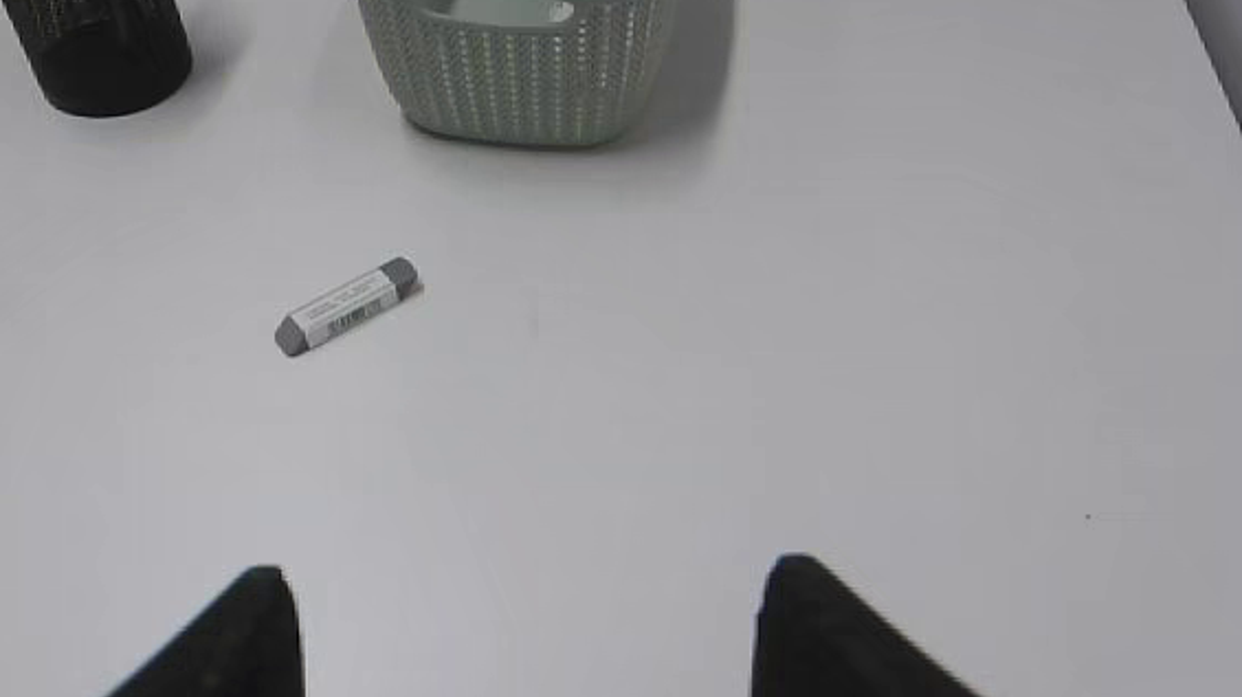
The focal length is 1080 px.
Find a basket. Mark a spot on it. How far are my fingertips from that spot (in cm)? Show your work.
Where the fingertips would meet: at (533, 645), depth ~ 12.1 cm
Basket: at (511, 36), depth ~ 46.2 cm
Ahead = object depth - fingertip depth = 46.2 - 12.1 = 34.1 cm
Right of the fingertips ~ -1.3 cm
Down from the fingertips ~ -18.9 cm
Straight-line distance = sqrt(ahead**2 + right**2 + down**2) = sqrt(34.1**2 + (-1.3)**2 + (-18.9)**2) = 39.0 cm
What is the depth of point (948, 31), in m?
0.565
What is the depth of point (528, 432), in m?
0.412
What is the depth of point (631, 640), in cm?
35.8
